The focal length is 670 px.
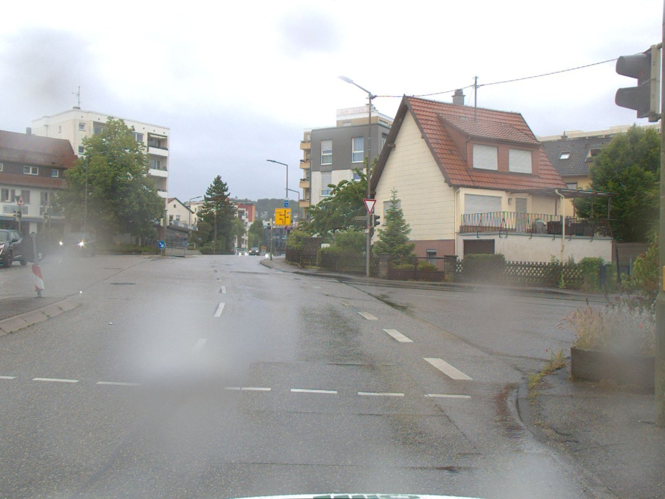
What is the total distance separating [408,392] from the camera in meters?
7.08

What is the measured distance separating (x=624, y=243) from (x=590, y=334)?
36765 millimetres

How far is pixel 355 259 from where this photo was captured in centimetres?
3285

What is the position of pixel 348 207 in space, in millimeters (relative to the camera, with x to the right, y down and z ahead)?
(1005, -2482, 41709)

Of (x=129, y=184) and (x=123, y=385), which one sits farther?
(x=129, y=184)

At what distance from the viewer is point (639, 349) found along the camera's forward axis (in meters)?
6.97

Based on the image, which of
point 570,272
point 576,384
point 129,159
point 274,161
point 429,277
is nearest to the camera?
point 576,384

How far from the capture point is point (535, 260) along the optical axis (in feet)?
102

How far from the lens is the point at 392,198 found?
37579 millimetres

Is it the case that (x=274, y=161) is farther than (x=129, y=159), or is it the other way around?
(x=129, y=159)

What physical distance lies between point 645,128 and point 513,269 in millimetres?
17512

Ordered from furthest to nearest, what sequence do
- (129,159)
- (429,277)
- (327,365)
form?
(129,159) > (429,277) > (327,365)

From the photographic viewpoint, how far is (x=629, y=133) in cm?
4085

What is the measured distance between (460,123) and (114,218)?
153 ft

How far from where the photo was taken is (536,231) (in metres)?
35.1

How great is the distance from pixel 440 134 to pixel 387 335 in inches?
973

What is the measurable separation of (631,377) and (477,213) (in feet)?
88.3

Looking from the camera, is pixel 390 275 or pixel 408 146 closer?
pixel 390 275

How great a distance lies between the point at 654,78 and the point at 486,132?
30.4 metres

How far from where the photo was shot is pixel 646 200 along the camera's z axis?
38.8 meters

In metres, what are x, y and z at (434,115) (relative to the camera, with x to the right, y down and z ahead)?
(5.41, -6.79, 35.72)

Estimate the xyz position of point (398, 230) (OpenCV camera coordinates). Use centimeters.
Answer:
(317, -86, 3224)

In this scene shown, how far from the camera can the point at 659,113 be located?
18.9 feet
